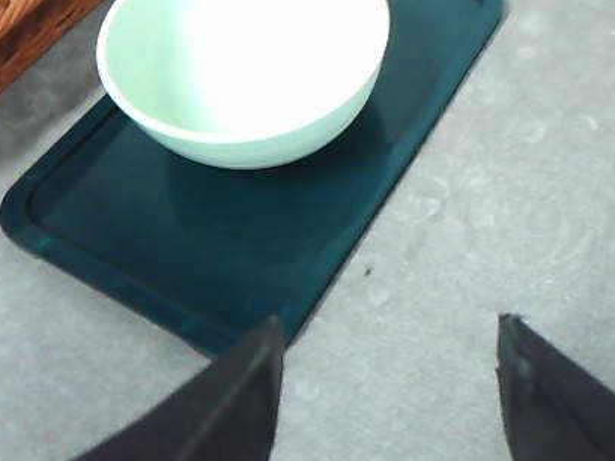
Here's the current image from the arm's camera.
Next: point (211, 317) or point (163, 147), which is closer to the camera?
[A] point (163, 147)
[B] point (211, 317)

B

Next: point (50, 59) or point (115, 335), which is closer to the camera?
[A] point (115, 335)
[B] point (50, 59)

A

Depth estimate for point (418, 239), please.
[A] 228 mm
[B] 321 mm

B

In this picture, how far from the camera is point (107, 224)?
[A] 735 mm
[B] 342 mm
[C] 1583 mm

B

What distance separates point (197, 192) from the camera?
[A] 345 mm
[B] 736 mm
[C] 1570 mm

A

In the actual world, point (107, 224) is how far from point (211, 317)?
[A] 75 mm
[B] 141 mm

A

